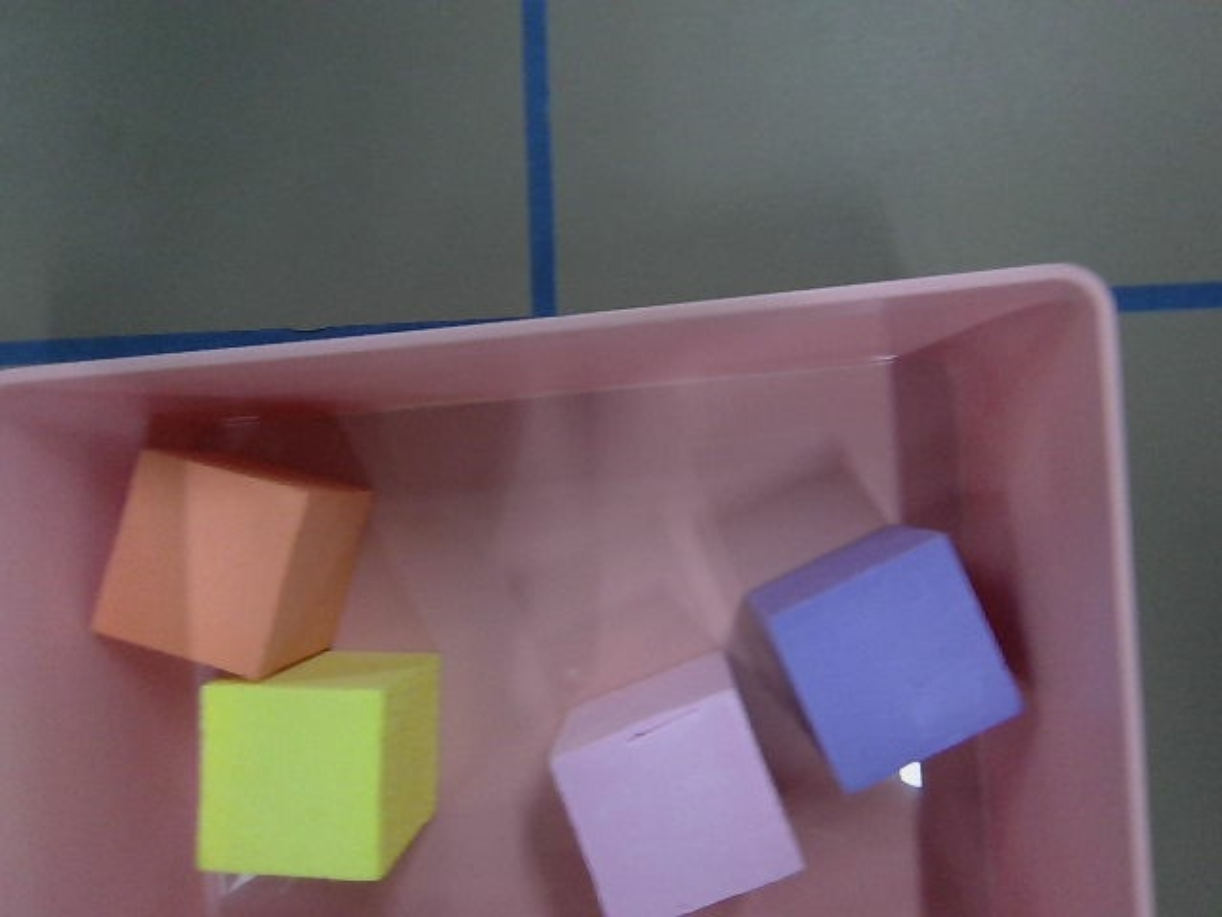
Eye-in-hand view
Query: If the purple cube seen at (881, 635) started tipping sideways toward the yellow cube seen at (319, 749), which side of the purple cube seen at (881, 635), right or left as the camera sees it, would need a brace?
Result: left
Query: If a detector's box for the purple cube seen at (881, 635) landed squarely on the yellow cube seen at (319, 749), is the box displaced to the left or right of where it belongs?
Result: left
